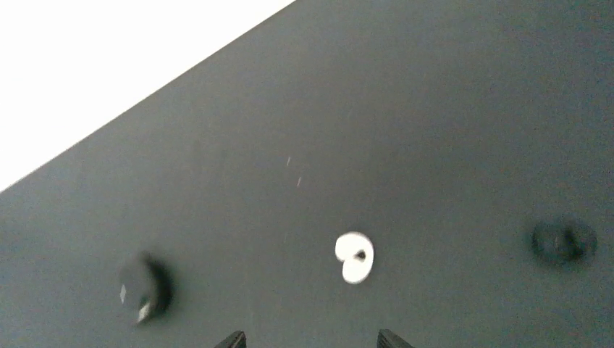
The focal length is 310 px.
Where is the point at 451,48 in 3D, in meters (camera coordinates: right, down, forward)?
(0.117, -0.100, 0.246)

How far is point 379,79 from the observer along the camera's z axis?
265 millimetres

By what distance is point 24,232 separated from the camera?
43.6 centimetres

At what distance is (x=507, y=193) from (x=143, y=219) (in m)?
0.33

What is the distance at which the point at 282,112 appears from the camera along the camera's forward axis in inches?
11.89

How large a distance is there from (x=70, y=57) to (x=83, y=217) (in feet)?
0.65

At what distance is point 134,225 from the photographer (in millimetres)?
334

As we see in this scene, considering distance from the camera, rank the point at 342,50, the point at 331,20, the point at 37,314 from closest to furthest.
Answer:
1. the point at 342,50
2. the point at 331,20
3. the point at 37,314

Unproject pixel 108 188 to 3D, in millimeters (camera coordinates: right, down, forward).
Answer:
(-240, 16, 385)

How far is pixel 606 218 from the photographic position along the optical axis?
16.3cm

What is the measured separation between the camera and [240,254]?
0.845 ft

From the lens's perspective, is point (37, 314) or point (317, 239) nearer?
point (317, 239)

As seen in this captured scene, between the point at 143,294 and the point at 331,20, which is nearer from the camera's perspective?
the point at 143,294

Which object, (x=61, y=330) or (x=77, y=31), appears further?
(x=77, y=31)

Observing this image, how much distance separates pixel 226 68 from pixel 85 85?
0.684 feet

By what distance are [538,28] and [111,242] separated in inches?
17.10

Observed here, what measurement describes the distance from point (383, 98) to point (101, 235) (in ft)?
1.11

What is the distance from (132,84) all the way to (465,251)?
454mm

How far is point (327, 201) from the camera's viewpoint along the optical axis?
0.791 ft

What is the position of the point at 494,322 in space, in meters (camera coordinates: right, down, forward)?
(0.103, 0.080, 0.167)

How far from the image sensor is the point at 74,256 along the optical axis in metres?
0.36

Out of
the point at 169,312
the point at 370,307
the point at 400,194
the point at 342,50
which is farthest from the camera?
the point at 342,50

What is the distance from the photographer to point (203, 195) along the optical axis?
0.998ft
